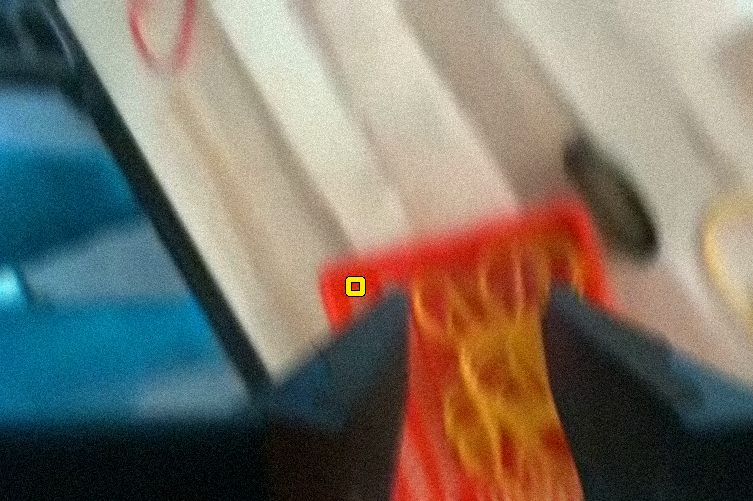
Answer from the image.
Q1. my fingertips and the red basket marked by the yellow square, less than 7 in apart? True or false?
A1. True

